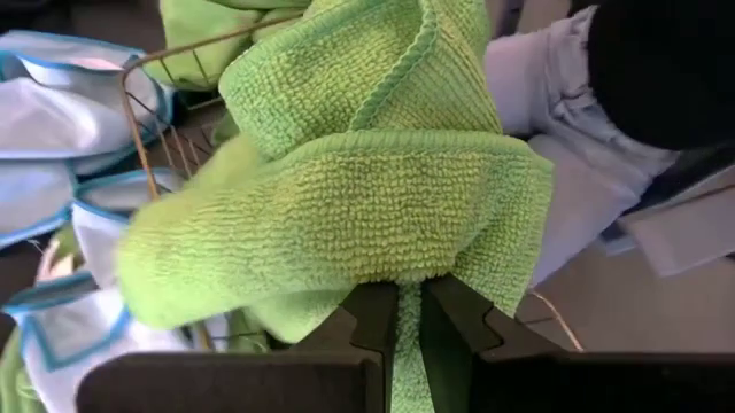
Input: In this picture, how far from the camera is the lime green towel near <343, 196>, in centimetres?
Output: 9.1 cm
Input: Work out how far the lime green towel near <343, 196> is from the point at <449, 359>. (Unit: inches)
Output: 1.7 in
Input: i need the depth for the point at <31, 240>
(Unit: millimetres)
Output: 347 mm
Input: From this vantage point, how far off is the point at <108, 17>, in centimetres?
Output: 44.2 cm
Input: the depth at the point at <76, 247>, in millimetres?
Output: 318 mm
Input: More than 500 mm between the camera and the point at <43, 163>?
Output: no
